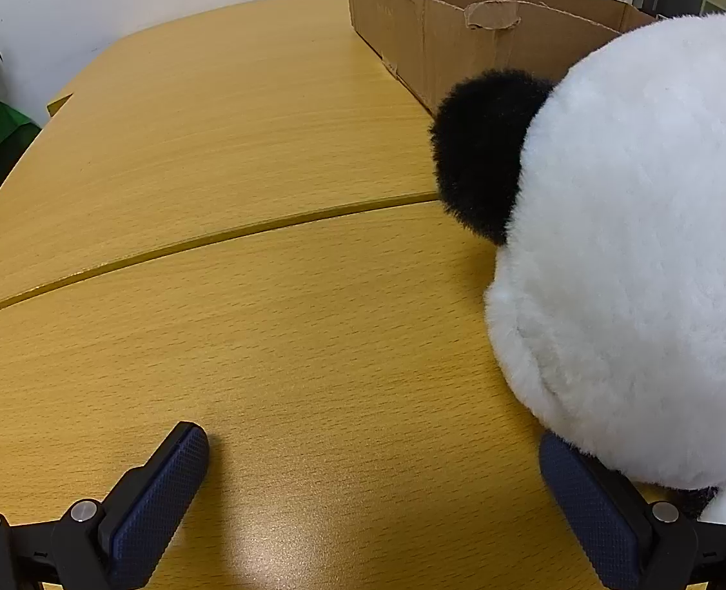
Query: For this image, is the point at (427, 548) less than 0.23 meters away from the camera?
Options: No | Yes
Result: Yes
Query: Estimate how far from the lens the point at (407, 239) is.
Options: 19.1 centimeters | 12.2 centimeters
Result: 19.1 centimeters
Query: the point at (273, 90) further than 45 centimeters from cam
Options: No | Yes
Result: No
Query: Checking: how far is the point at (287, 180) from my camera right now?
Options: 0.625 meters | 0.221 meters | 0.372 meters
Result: 0.221 meters
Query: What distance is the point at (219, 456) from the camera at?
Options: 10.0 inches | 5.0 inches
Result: 5.0 inches
